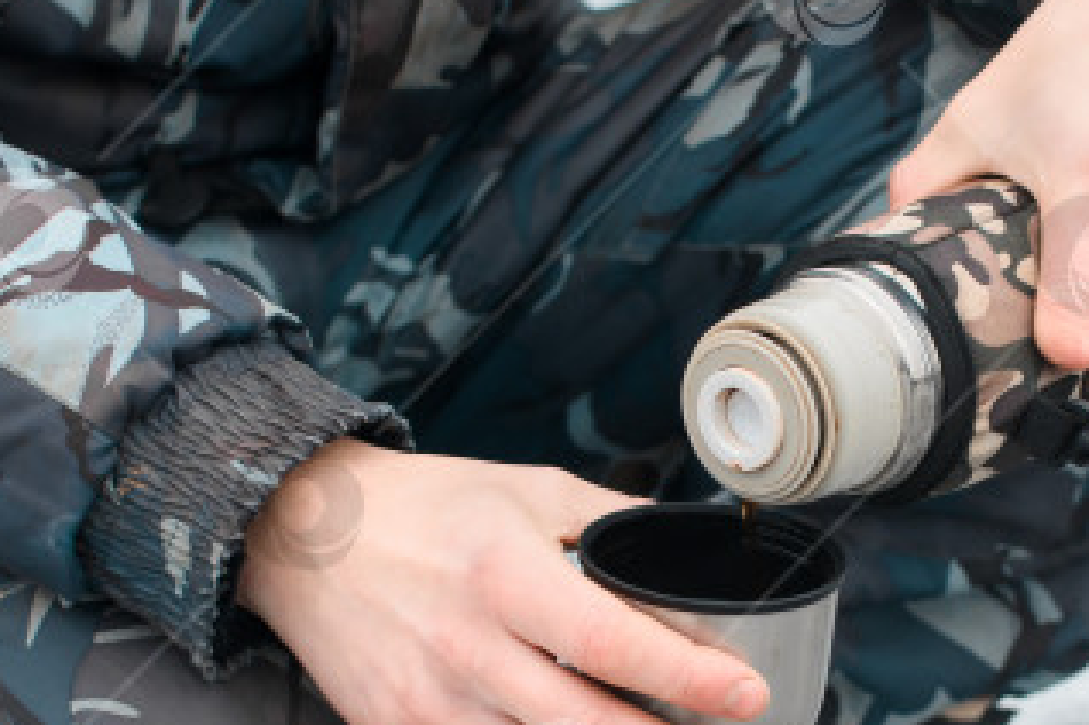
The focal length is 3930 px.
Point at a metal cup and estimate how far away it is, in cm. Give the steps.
Position in the image: (730, 603)
Edge pixels: (633, 506), (826, 695)
Apparent size = √((826 - 633)² + (695 - 506)²) = 270 px
True size ≈ 7.9 cm
Depth = focal length × true size / apparent size = 3930 × 7.9 / 270 = 115.0 cm
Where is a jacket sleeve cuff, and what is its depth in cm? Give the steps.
Position in the image: (214, 489)
Edge pixels: (135, 613), (297, 359)
Apparent size = √((297 - 135)² + (613 - 359)²) = 301 px
True size ≈ 8.7 cm
Depth = focal length × true size / apparent size = 3930 × 8.7 / 301 = 113.6 cm
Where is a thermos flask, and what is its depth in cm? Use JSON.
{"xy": [967, 352], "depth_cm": 116.5}
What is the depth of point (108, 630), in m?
1.20
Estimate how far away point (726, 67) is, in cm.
140.2
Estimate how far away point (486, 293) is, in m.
1.38
